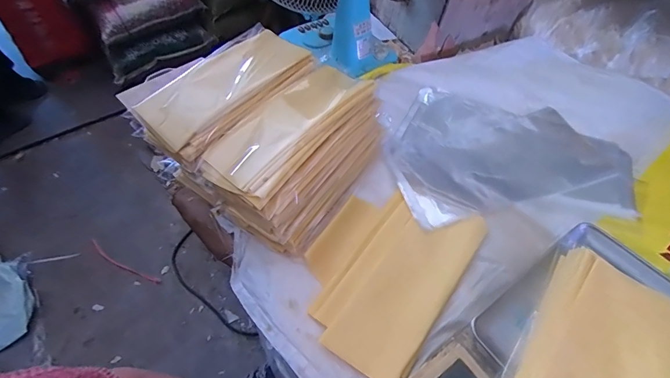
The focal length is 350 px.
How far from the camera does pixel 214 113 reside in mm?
537

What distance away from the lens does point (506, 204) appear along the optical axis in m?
0.58

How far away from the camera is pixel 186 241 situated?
1.09m

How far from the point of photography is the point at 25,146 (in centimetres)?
132.9

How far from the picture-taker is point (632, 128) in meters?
0.69

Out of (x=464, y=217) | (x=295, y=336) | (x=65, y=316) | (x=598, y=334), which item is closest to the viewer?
(x=598, y=334)

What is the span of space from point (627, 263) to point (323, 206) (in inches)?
15.81

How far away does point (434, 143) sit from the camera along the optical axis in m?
0.68

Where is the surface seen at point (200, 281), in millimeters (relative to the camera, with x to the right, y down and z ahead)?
(-401, 276, 1057)

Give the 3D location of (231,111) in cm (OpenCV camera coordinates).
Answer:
(-16.0, -11.9, 54.9)

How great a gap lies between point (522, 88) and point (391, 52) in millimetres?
301

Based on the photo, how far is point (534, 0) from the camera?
84.6cm

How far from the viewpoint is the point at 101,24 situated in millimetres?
1329

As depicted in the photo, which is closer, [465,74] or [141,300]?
[465,74]

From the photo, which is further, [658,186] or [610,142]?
[610,142]

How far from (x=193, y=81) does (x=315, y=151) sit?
0.24m

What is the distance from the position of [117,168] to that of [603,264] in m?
1.35

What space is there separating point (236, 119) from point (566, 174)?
1.876ft

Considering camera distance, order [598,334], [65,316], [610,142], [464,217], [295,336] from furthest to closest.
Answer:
[65,316] → [610,142] → [464,217] → [295,336] → [598,334]

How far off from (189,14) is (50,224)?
3.314 ft

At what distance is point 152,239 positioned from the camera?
44.94 inches

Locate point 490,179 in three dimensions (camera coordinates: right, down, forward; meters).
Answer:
(0.271, -0.017, 0.615)

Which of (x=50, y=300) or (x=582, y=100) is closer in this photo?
(x=582, y=100)
